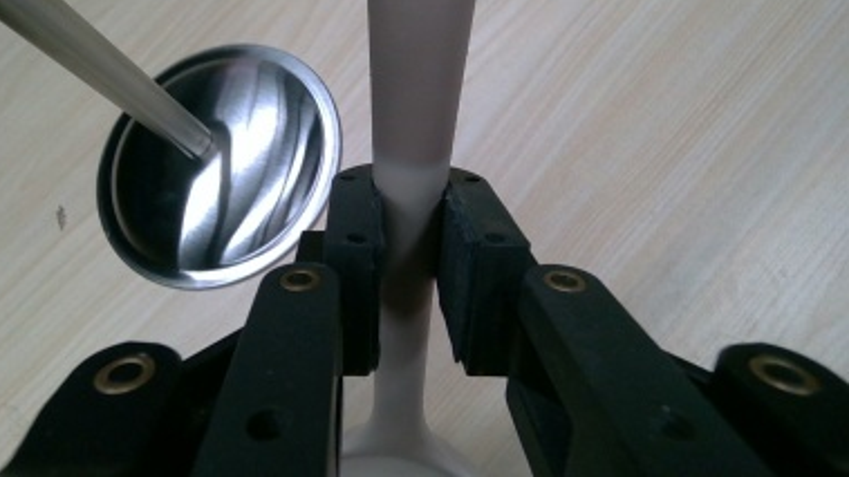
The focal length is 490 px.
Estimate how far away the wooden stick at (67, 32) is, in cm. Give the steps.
True size ≈ 1.8 cm
Edge pixels: (50, 57), (80, 14)
Size in pixels = sqrt((80 - 50)^2 + (57 - 14)^2) = 52 px
Distance = focal length * true size / size in pixels = 490 * 1.8 / 52 = 17.0 cm
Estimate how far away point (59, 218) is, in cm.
28.4
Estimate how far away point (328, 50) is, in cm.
28.3
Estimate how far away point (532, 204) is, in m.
0.23
